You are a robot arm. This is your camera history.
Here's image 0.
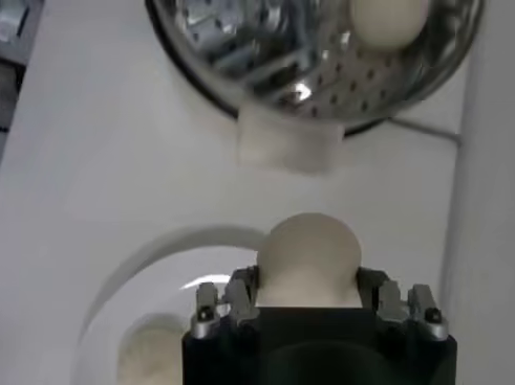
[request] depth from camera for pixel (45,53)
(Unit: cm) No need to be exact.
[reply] 44 cm
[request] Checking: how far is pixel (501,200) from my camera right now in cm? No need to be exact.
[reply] 45 cm
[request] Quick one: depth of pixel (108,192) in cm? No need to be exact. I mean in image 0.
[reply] 44 cm
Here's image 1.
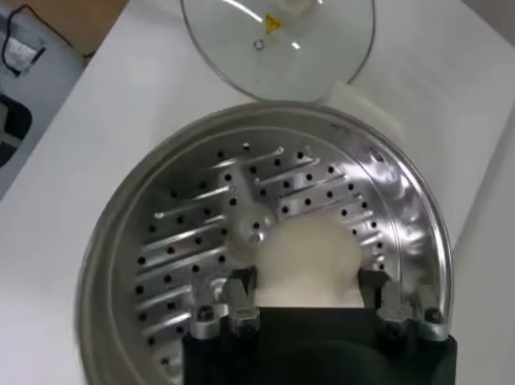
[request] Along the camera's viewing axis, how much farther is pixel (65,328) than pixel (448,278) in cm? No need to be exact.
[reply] 15 cm
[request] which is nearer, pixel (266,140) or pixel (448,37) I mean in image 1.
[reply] pixel (266,140)
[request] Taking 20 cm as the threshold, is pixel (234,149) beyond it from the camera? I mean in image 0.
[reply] yes
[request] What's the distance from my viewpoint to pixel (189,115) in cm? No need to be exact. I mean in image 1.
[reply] 46 cm
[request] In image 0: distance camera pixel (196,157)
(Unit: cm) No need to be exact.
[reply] 45 cm
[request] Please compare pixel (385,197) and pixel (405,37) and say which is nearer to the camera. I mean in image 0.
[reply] pixel (405,37)
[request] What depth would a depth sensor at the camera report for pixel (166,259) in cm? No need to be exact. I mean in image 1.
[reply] 31 cm
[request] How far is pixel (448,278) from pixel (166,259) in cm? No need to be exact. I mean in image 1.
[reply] 25 cm
